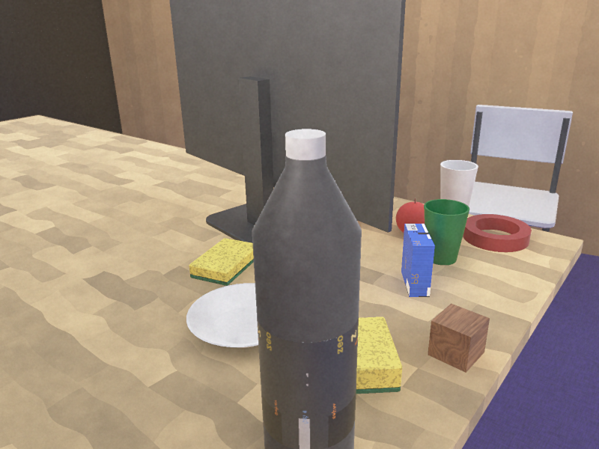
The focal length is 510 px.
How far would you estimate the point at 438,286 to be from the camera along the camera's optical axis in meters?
0.781

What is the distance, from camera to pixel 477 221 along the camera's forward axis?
94.8 centimetres

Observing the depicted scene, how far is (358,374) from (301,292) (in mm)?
215

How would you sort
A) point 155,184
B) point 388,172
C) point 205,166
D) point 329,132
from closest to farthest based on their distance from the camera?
1. point 388,172
2. point 329,132
3. point 155,184
4. point 205,166

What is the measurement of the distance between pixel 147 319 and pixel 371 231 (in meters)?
0.444

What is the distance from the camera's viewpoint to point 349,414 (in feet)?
1.505

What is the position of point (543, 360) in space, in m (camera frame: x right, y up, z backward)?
(0.975, -0.542, -2.054)

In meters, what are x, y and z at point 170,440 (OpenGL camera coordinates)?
(-0.129, -0.216, -0.516)

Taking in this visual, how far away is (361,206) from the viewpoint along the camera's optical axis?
0.782 m

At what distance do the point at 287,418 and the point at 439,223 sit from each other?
46.3 centimetres

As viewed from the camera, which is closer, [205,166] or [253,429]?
[253,429]

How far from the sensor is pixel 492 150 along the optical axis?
254.0cm

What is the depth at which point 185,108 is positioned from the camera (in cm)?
111.4

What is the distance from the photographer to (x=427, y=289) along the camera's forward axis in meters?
0.747

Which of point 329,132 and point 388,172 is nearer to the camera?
point 388,172

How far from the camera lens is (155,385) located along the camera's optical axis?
0.591 m

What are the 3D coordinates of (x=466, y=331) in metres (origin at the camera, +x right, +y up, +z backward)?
(0.192, -0.123, -0.590)

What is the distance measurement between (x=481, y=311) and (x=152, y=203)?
2.361 ft

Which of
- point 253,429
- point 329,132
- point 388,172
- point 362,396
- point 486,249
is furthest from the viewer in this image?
point 486,249

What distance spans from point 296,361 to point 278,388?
3.8 centimetres

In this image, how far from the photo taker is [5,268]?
85.7 centimetres

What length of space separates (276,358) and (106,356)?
31.4 centimetres
